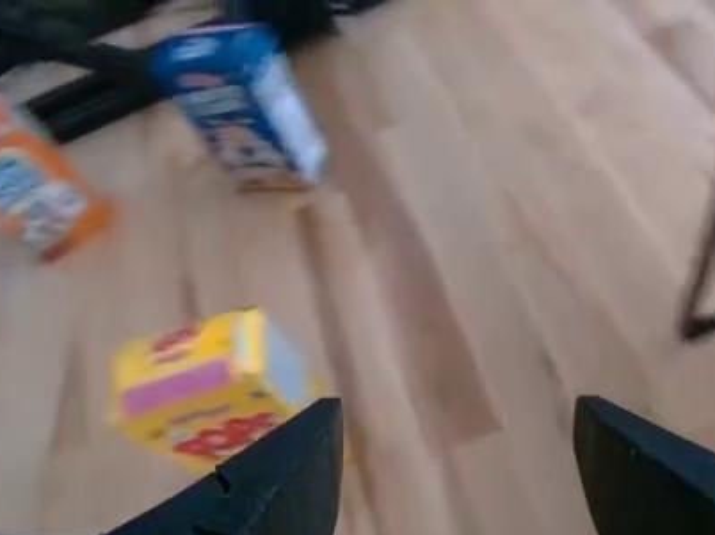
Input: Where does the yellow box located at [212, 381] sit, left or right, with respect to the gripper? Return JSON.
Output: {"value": "left"}
